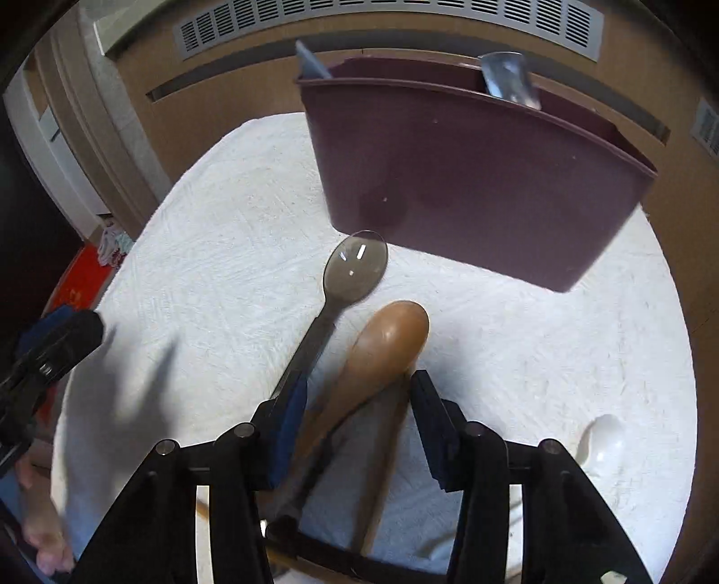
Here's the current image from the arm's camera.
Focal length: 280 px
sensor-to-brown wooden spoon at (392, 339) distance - 126 millimetres
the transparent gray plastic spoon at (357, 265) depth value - 154 millimetres
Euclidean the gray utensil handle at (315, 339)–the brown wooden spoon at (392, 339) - 42 millimetres
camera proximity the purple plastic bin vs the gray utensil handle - The purple plastic bin
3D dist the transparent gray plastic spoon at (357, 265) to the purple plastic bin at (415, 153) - 69 millimetres
